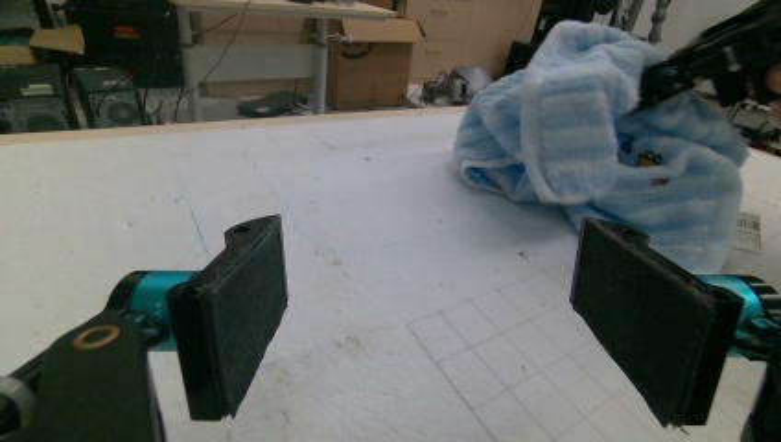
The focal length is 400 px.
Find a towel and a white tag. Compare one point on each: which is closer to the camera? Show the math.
Towel: at (557, 146), depth: about 25.7 cm
White tag: at (746, 242), depth: about 30.2 cm
Comparison: 25.7 < 30.2
Closer to the camera: towel
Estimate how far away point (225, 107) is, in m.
2.17
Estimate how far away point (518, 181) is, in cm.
30.2
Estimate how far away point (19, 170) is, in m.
0.26
